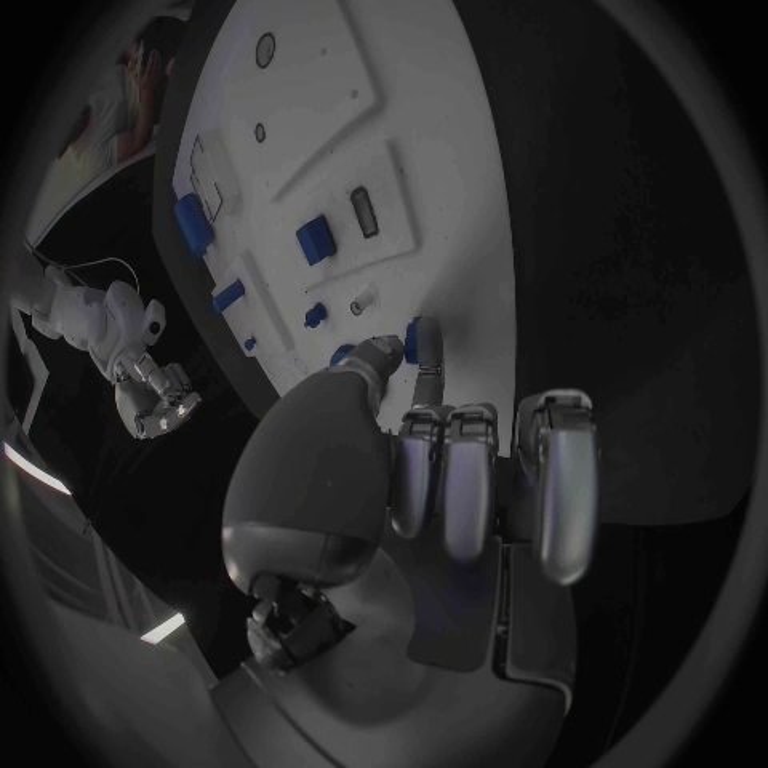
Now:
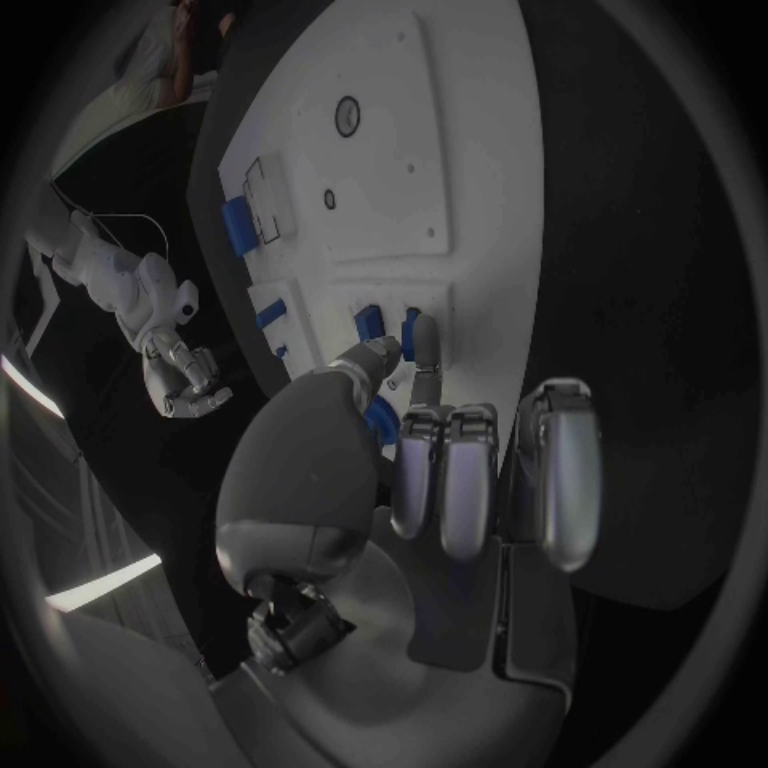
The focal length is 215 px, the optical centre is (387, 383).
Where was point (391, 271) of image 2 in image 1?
[328, 170]
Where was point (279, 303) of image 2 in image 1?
[236, 284]
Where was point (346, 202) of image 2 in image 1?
[274, 126]
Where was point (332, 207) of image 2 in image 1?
[262, 139]
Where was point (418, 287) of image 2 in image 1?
[354, 160]
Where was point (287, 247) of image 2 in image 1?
[236, 221]
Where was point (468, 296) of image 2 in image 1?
[411, 145]
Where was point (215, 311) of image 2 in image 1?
[194, 343]
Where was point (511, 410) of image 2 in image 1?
[505, 271]
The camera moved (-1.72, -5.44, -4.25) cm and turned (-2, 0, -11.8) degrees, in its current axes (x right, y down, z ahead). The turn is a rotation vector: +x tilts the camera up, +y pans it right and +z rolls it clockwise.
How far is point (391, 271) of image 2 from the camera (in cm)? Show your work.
Match in image 1: (328, 170)
Lens distortion: too large to triangulate
Estimated depth ≈ 14.9 cm
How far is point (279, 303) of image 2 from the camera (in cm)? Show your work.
Match in image 1: (236, 284)
Lens distortion: too large to triangulate
Estimated depth ≈ 23.8 cm
